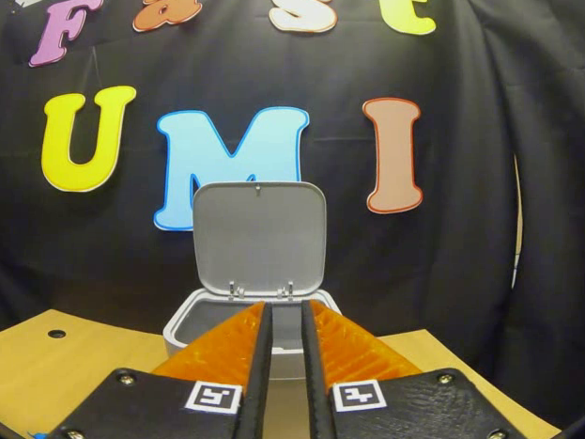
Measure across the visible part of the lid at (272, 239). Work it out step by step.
Real size ≈ 19.0 cm
Edges: (193, 239), (325, 239)
Size in the image = 325 - 193 = 132 px
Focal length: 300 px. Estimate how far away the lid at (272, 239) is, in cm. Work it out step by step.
Distance from the camera = focal length * real size / size in the image = 300 * 19.0 / 132 = 43.2 cm
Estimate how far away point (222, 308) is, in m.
0.405
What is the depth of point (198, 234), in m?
0.408
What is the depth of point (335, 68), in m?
0.670
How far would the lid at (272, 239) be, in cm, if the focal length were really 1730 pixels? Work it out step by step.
Distance from the camera = focal length * real size / size in the image = 1730 * 19.0 / 132 = 249.0 cm
